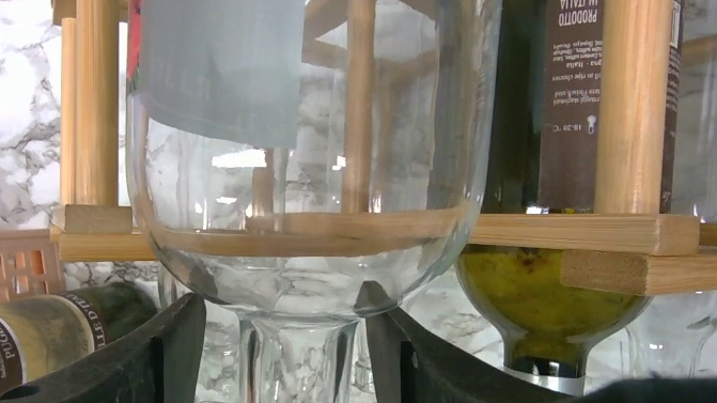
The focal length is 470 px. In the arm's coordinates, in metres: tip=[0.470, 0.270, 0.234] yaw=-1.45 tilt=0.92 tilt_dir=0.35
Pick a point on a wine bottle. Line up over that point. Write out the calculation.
Wine bottle: at (551, 319)
Going straight down, the gripper lands at: (287, 303)
Gap right in the picture: about 0.085 m
Gap up in the picture: about -0.009 m
Picture right, in the arm's axes = (cos(yaw), sin(yaw)) = (cos(-1.45), sin(-1.45)) = (0.121, -0.993)
Picture up, in the arm's axes = (-sin(yaw), cos(yaw)) = (0.993, 0.121)
Move = gap right * picture right + gap up * picture up = 0.085 * (0.121, -0.993) + (-0.009) * (0.993, 0.121) = (0.001, -0.085) m
Target = tip + move = (0.470, 0.270) + (0.001, -0.085) = (0.471, 0.185) m
Length of the move = sqrt(0.001^2 + (-0.085)^2) = 0.085 m
Lined up before moving (within 0.02 m)? 0.085 >= 0.02, so no
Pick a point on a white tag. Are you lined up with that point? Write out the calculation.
White tag: at (220, 30)
Going straight down, the gripper lands at: (287, 303)
Gap right in the picture: about 0.005 m (measured in the arm's xy plane; from this camera angle, the point appears left of the landing spot)
Gap up in the picture: about 0.063 m
Picture right, in the arm's axes = (cos(yaw), sin(yaw)) = (cos(-1.45), sin(-1.45)) = (0.121, -0.993)
Picture up, in the arm's axes = (-sin(yaw), cos(yaw)) = (0.993, 0.121)
Move = gap right * picture right + gap up * picture up = 0.005 * (0.121, -0.993) + 0.063 * (0.993, 0.121) = (0.063, 0.003) m
Target = tip + move = (0.470, 0.270) + (0.063, 0.003) = (0.533, 0.273) m
Length of the move = sqrt(0.063^2 + 0.003^2) = 0.063 m
Lined up (within 0.02 m)? 0.063 >= 0.02, so no
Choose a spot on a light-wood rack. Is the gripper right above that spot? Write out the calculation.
Light-wood rack: at (639, 251)
Going straight down, the gripper lands at: (287, 303)
Gap right in the picture: about 0.089 m
Gap up in the picture: about 0.015 m
Picture right, in the arm's axes = (cos(yaw), sin(yaw)) = (cos(-1.45), sin(-1.45)) = (0.121, -0.993)
Picture up, in the arm's axes = (-sin(yaw), cos(yaw)) = (0.993, 0.121)
Move = gap right * picture right + gap up * picture up = 0.089 * (0.121, -0.993) + 0.015 * (0.993, 0.121) = (0.026, -0.087) m
Target = tip + move = (0.470, 0.270) + (0.026, -0.087) = (0.496, 0.183) m
Length of the move = sqrt(0.026^2 + (-0.087)^2) = 0.091 m
Lined up (within 0.02 m)? 0.091 >= 0.02, so no
